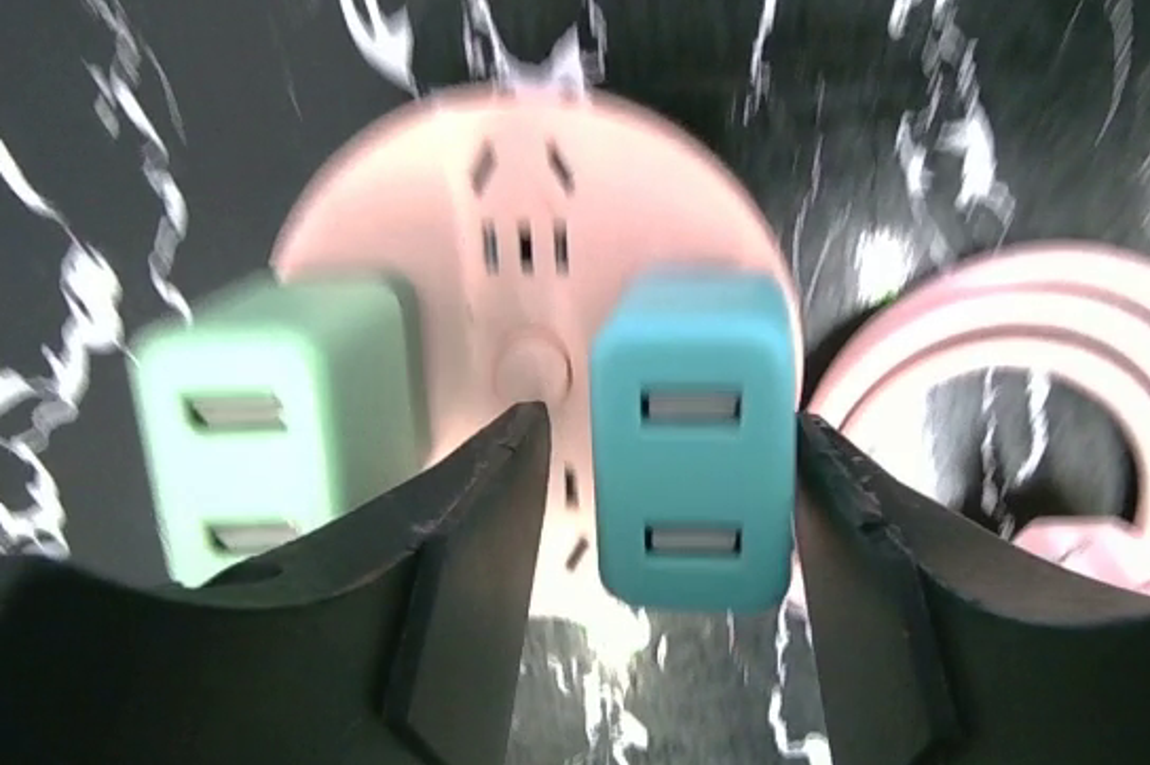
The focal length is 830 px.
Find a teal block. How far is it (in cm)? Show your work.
Location: (694, 434)
Endpoints: (592, 439), (793, 439)
Size in pixels = 793 - 592 = 201 px
Real size ≈ 2.8 cm
Distance from the camera = focal length · real size / size in pixels = 830 · 2.8 / 201 = 11.6 cm
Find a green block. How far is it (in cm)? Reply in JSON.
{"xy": [275, 423], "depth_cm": 11.2}
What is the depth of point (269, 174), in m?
0.17
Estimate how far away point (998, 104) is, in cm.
16.9
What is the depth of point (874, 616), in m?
0.09
